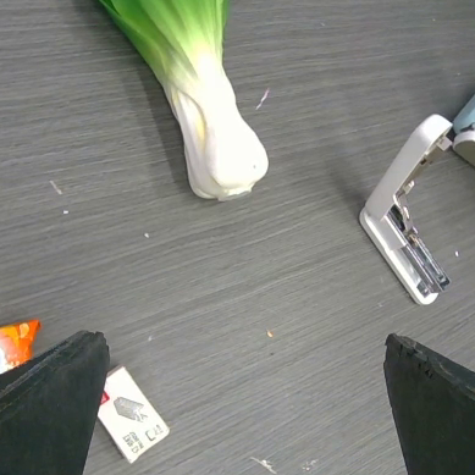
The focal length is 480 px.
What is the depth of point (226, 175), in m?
0.321
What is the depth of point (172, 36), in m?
0.315
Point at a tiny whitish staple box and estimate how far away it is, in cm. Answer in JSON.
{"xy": [127, 416], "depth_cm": 30.2}
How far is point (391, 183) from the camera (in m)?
0.374
